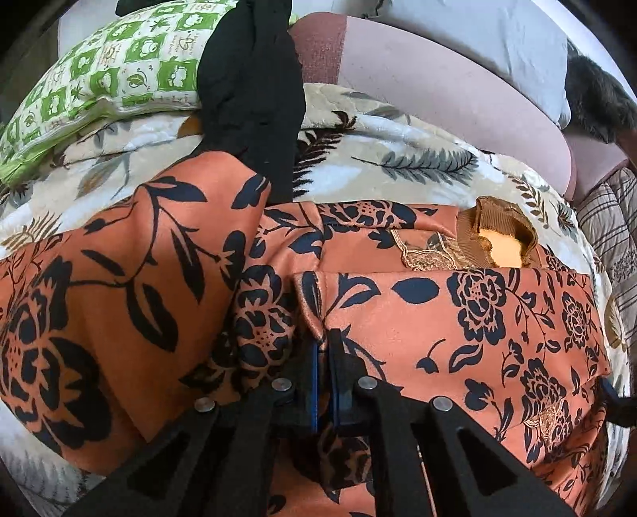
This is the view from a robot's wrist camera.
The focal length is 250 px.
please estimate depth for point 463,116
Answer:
301 millimetres
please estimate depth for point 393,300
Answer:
143 millimetres
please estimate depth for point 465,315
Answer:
146 millimetres
